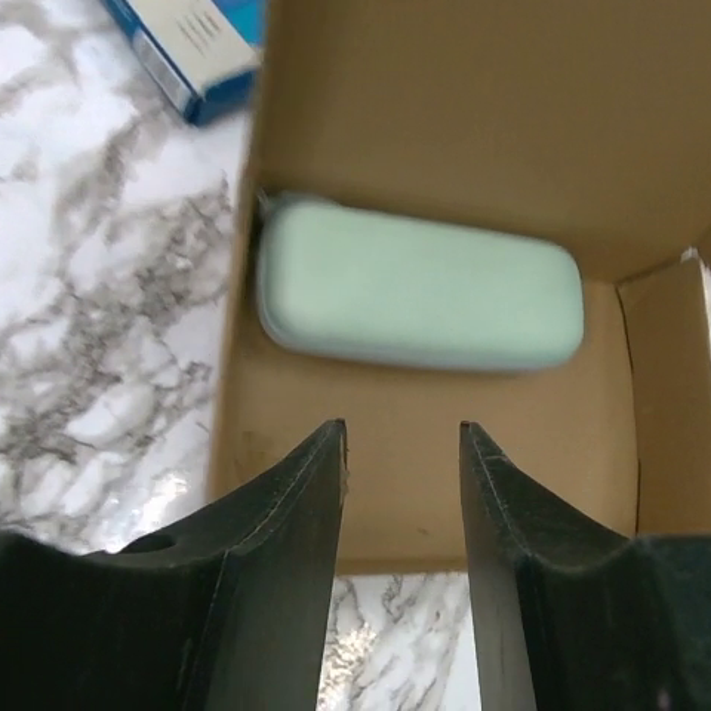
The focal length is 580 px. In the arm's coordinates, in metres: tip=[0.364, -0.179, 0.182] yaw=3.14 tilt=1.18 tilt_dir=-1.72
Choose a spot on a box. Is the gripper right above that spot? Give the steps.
Box: pixel (651, 137)
Where the gripper would land: (313, 482)
Offset right in the image ~ 0.132 m
Offset up in the image ~ 0.151 m
Image right, in the arm's axes = (cos(yaw), sin(yaw)) = (cos(3.14), sin(3.14)) = (-1.000, 0.002)
Image up, in the arm's axes = (-sin(yaw), cos(yaw)) = (-0.002, -1.000)
Move = offset right * image right + offset up * image up = 0.132 * (-1.000, 0.002) + 0.151 * (-0.002, -1.000) = (-0.132, -0.151) m
Goal = tip + move = (0.364, -0.179) + (-0.132, -0.151) = (0.232, -0.330) m
Distance to move = sqrt((-0.132)**2 + (-0.151)**2) = 0.201 m
Lined up (within 0.02 m)? 0.201 >= 0.02, so no
